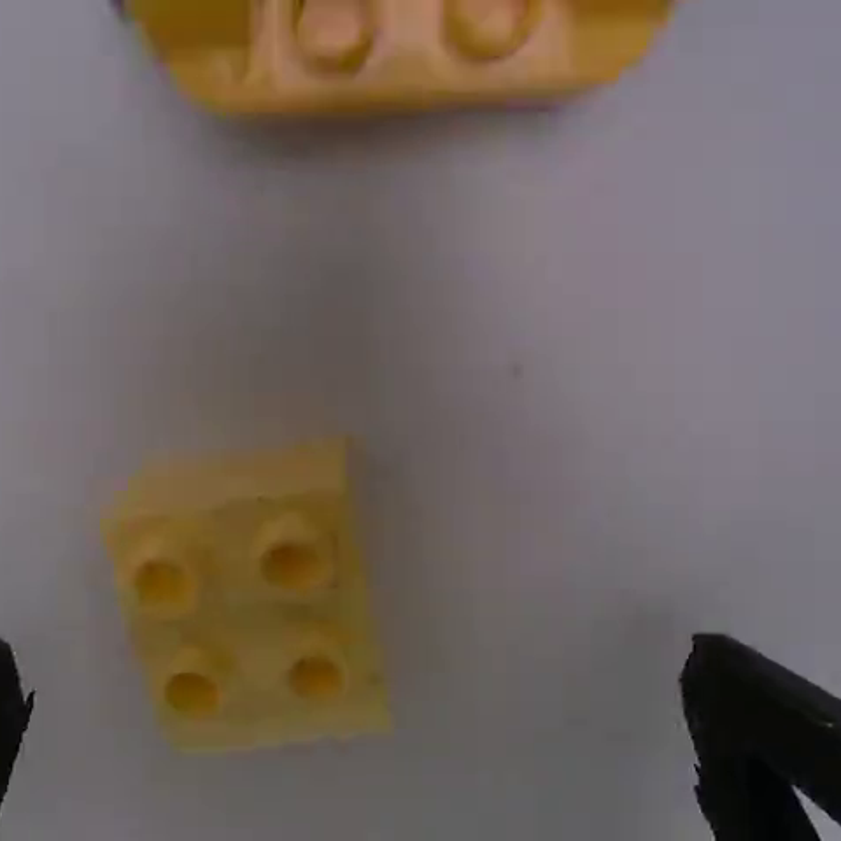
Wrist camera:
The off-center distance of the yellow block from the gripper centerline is 13mm left.
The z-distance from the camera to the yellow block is 88mm.
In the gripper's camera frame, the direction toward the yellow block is up.
